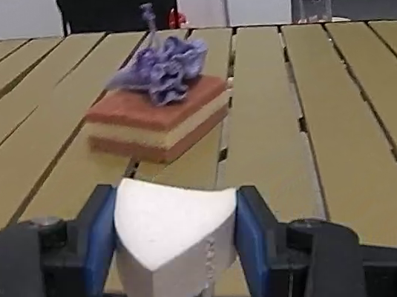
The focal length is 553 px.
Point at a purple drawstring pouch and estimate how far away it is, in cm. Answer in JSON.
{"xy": [164, 72], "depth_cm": 38.1}
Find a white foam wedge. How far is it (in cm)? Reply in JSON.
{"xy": [172, 242], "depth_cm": 12.3}
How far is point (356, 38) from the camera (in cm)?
65.1
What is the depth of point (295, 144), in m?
0.388
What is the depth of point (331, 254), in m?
0.086
